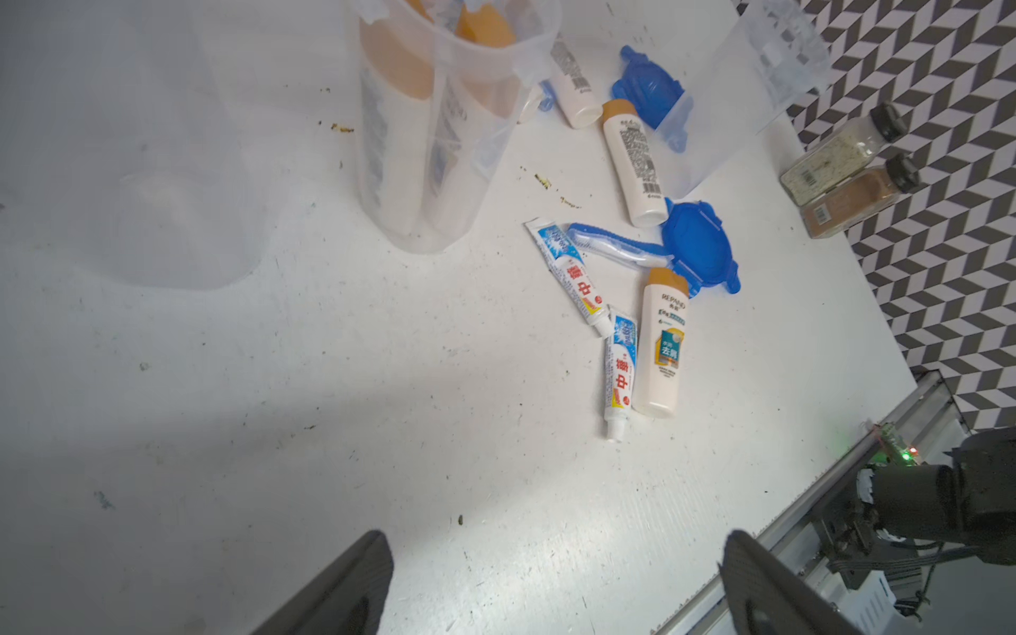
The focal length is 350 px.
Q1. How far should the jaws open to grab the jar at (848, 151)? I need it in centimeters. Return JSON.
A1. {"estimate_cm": 5}

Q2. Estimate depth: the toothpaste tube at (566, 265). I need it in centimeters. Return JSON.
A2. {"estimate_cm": 28}

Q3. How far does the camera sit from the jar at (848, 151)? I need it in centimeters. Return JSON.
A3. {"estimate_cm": 42}

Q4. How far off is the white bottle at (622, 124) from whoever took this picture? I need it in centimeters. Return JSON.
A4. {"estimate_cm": 35}

